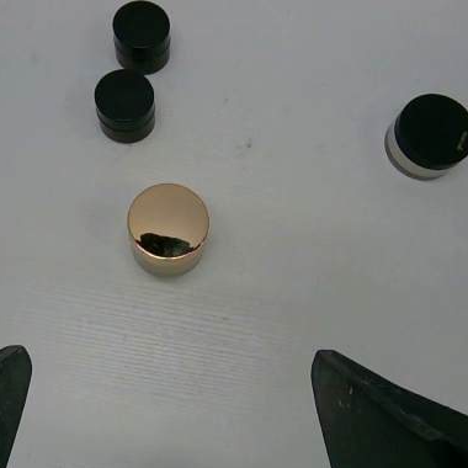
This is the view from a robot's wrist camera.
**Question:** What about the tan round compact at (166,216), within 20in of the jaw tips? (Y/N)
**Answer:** Y

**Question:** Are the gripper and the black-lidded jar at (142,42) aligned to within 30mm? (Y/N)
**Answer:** N

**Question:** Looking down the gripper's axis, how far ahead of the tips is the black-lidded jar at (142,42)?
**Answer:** The black-lidded jar at (142,42): 30.4cm.

